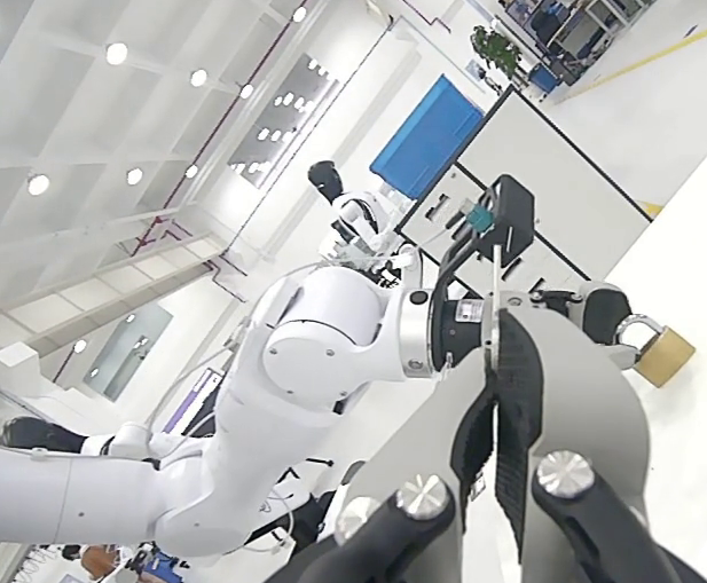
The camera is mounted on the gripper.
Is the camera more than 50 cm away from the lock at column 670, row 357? Nope.
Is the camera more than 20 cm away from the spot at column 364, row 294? Yep.
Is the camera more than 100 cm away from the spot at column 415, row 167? Yep.
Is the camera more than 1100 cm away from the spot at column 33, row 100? Nope.
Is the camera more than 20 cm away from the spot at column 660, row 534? Yep.
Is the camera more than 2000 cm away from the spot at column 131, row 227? Nope.
